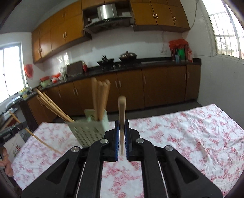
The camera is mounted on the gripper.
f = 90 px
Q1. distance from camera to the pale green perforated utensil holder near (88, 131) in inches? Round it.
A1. 10 in

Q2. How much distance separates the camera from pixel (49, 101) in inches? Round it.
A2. 8 in

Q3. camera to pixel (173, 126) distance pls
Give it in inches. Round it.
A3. 14 in

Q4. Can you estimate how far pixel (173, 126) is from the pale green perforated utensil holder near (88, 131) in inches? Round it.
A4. 13 in

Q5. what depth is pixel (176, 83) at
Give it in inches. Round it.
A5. 54 in

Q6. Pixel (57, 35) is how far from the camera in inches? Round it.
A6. 49 in

